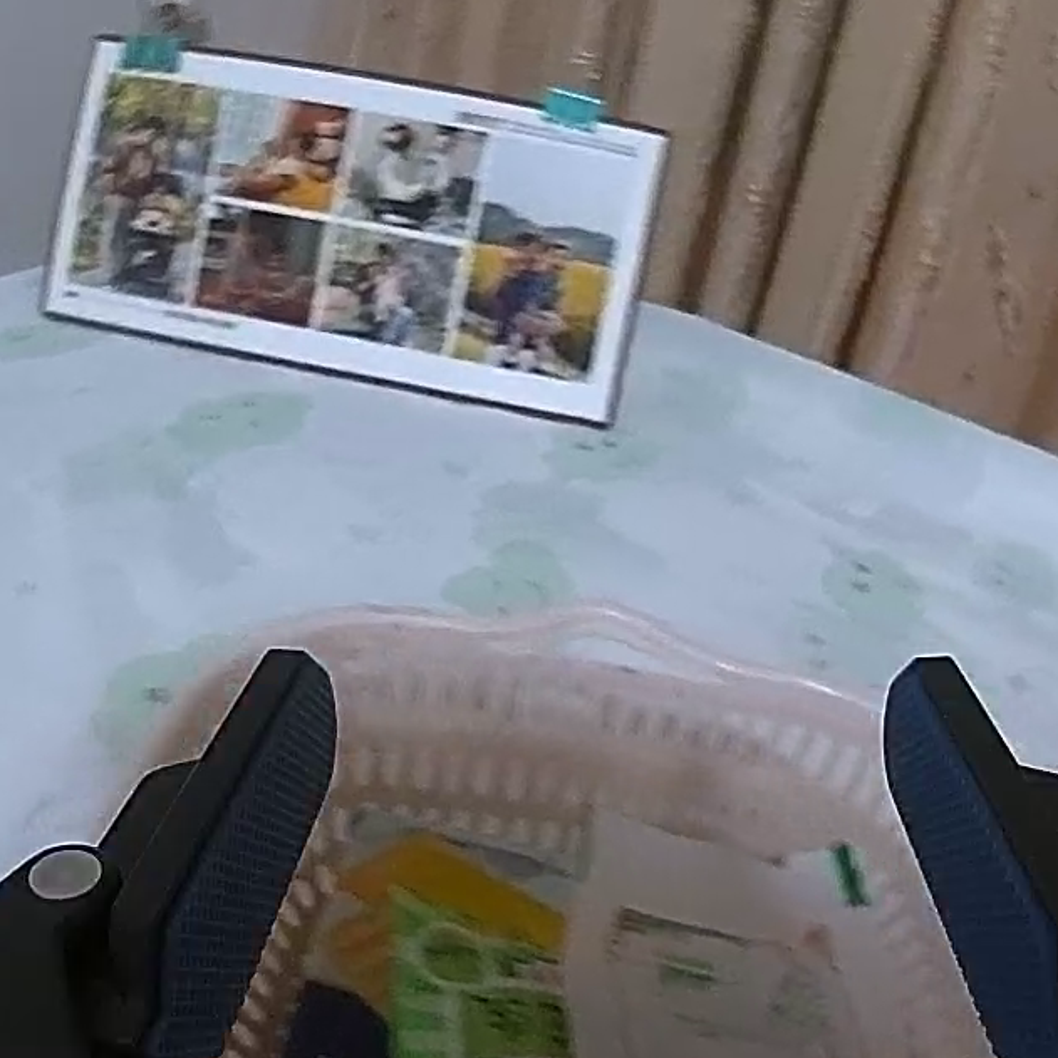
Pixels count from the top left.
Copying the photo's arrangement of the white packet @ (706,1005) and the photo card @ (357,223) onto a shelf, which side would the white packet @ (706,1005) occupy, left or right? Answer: right
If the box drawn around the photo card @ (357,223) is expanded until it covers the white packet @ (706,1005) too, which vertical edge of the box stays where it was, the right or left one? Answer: left
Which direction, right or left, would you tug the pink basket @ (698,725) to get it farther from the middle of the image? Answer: right
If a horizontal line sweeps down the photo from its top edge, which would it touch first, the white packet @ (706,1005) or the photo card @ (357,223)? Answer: the photo card
